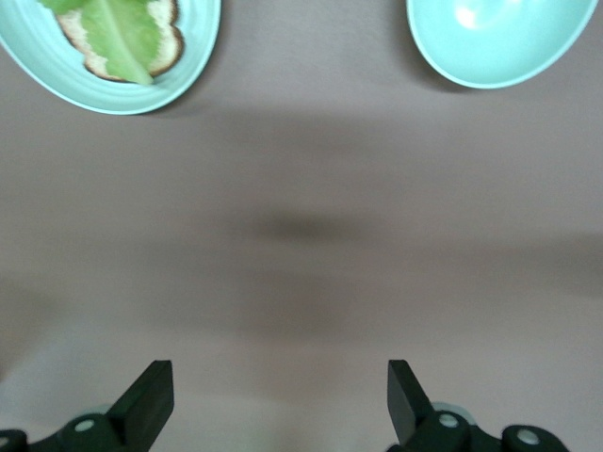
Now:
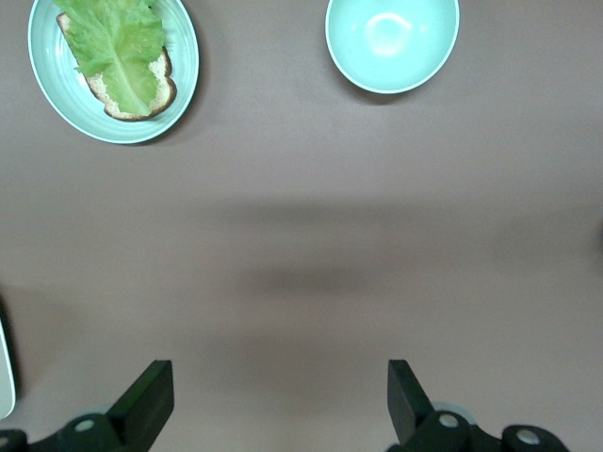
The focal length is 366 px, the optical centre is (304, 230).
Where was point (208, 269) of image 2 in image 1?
[215, 269]
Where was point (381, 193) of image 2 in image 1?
[432, 200]
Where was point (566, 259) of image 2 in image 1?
out of view
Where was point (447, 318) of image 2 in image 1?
[478, 337]
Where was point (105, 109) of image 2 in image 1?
[86, 63]
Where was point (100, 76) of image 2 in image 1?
[76, 15]
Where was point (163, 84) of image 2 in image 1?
[167, 35]
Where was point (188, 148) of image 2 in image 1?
[198, 124]
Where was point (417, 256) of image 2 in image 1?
[460, 273]
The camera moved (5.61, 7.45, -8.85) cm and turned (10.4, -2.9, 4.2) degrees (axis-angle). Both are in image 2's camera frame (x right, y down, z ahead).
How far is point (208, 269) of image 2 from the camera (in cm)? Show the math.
Same point in image 1: (215, 269)
Lens distortion: small
With the camera's turn undone = (215, 269) rotated by (-10.4, 2.9, -4.2) degrees = (237, 343)
Parallax in y = 343 - 269 = 74 px
Pixels from centre = 343 - 230 = 113 px
Depth = (focal length * move down - pixels from centre * move ahead) / parallax = (366 * 7.45 - 113 * (-8.85)) / 74 = (2726.7 - (-1000.05)) / 74 = 3726.75 / 74 = 50.4 cm
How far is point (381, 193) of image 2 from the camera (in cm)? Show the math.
Same point in image 1: (432, 200)
Lens distortion: small
With the camera's turn undone = (432, 200) rotated by (-10.4, 2.9, -4.2) degrees = (453, 256)
Parallax in x = 453 - 381 = 72 px
Pixels from centre = 453 - 304 = 149 px
Depth = (focal length * move right - pixels from centre * move ahead) / parallax = (366 * 5.61 - 149 * (-8.85)) / 72 = (2053.26 - (-1318.65)) / 72 = 3371.91 / 72 = 46.8 cm
